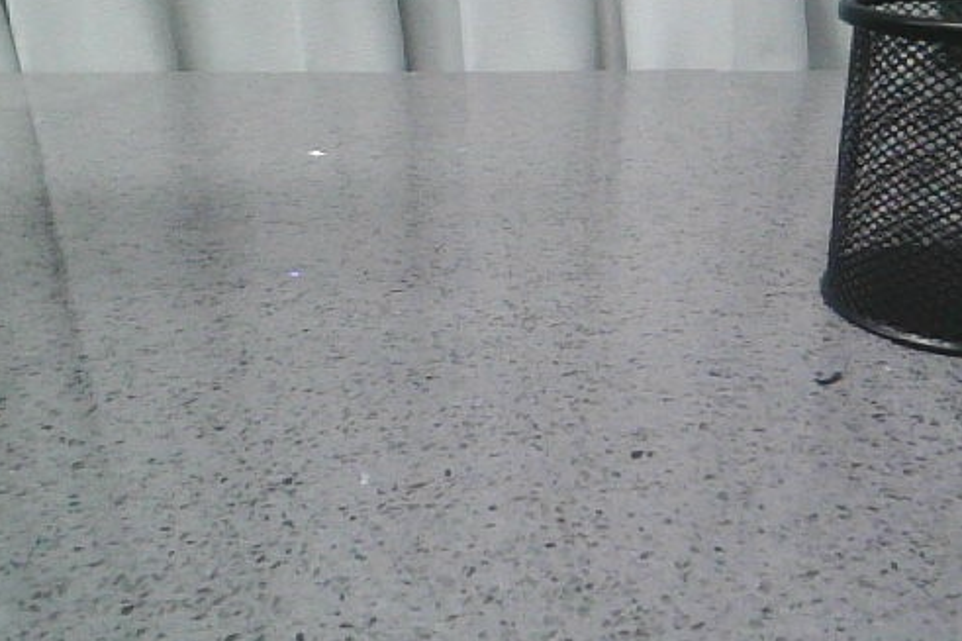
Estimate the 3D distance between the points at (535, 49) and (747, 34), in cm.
14.6
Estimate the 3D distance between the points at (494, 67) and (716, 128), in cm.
16.1
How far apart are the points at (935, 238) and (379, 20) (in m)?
0.486
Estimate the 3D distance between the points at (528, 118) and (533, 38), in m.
0.056
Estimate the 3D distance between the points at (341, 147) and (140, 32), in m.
0.153
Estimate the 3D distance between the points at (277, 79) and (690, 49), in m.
0.304
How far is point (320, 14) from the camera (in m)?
0.656
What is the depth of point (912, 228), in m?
0.280
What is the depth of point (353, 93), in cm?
67.7
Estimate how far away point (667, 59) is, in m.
0.672
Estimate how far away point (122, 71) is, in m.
0.669
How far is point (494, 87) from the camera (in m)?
0.677
